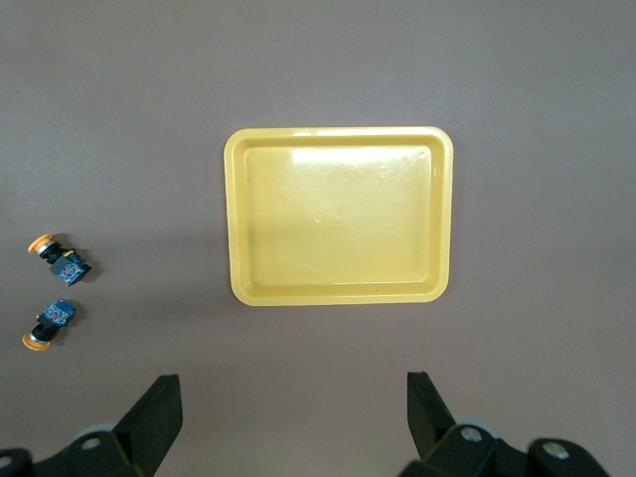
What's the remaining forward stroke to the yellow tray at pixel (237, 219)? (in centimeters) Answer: 41.5
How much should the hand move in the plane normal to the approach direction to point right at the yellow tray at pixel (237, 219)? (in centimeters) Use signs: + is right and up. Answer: [-10.9, 4.3]
